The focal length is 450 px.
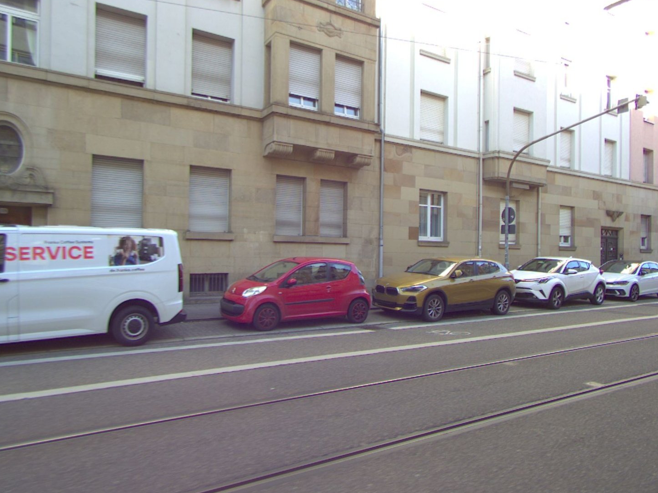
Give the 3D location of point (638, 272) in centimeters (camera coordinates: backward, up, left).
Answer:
(-1754, -94, -1172)

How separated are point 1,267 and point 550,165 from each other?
832 inches

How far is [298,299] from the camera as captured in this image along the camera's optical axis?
957 centimetres

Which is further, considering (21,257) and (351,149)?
(351,149)

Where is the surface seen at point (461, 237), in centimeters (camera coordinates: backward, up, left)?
(-1776, 35, -519)

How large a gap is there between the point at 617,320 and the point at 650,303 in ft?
17.3

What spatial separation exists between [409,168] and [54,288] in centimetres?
1229

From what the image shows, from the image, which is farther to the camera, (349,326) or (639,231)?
(639,231)

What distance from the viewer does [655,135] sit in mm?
26314

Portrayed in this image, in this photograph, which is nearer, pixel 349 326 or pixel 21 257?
pixel 21 257

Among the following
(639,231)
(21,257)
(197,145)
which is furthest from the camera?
(639,231)

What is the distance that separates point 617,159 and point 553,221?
673 centimetres

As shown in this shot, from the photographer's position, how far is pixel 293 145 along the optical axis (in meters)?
13.4

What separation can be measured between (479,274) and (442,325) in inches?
117

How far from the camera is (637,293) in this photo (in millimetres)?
18059

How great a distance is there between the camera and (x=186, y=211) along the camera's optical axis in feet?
39.6

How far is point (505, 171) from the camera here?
54.6ft

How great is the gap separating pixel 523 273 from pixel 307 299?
314 inches

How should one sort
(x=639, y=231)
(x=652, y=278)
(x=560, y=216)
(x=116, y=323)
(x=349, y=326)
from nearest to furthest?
(x=116, y=323)
(x=349, y=326)
(x=652, y=278)
(x=560, y=216)
(x=639, y=231)

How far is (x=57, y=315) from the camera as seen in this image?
6835mm

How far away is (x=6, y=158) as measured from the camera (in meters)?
9.91

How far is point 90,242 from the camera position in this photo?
714cm

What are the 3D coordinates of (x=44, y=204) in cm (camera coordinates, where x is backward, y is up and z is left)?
(-1006, 94, 658)
